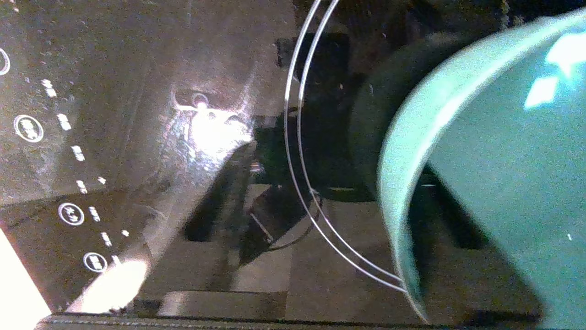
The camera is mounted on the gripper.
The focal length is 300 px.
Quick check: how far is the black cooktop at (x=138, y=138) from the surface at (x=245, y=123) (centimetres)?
5.0 centimetres
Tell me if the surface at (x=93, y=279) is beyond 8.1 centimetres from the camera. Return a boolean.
true
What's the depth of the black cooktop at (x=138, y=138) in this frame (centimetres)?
13.4 centimetres
